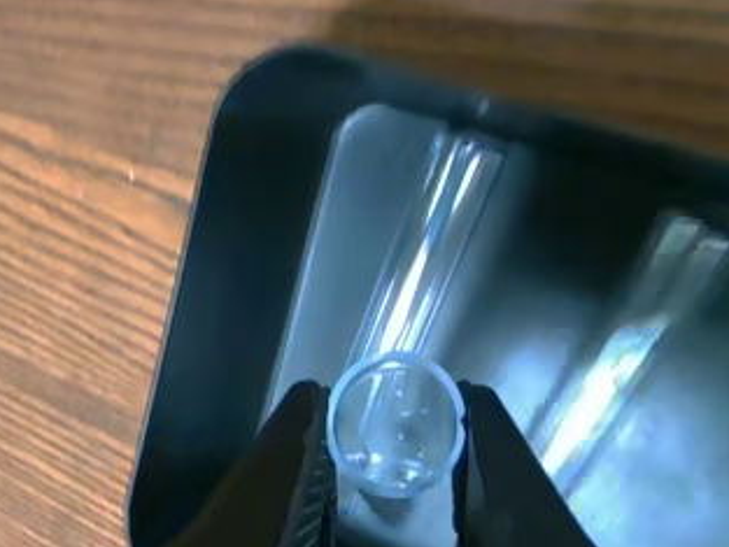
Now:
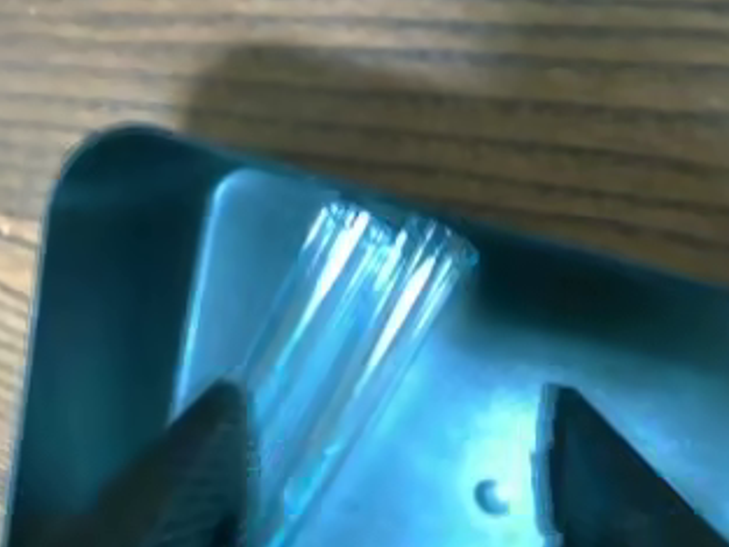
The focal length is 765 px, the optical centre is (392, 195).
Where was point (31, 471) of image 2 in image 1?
[172, 388]
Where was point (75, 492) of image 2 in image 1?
[204, 414]
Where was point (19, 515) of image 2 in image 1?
[160, 428]
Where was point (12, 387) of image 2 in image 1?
[127, 323]
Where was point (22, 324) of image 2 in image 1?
[141, 264]
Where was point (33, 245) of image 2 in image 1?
[159, 191]
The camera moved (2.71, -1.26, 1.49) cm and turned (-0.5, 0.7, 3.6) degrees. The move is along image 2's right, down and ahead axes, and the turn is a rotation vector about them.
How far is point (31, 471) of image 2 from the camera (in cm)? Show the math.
Match in image 1: (172, 388)
Lens distortion: small
With the camera's turn undone = (172, 388) rotated by (0.5, -0.7, -3.6) degrees = (175, 395)
Parallax in x = 175 − 31 = 144 px
Pixels from centre = 175 − 392 = -217 px
Depth = (focal length × move right − pixels from centre × move ahead) ÷ parallax = (765 × 2.71 − (-217) × 1.49) ÷ 144 = (2073.15 − (-323.33)) ÷ 144 = 2396.48 ÷ 144 = 16.6 cm
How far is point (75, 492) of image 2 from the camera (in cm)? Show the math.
Match in image 1: (204, 414)
Lens distortion: small
With the camera's turn undone = (204, 414) rotated by (0.5, -0.7, -3.6) degrees = (208, 419)
Parallax in x = 208 − 75 = 133 px
Pixels from centre = 208 − 392 = -184 px
Depth = (focal length × move right − pixels from centre × move ahead) ÷ parallax = (765 × 2.71 − (-184) × 1.49) ÷ 133 = (2073.15 − (-274.16)) ÷ 133 = 2347.31 ÷ 133 = 17.6 cm
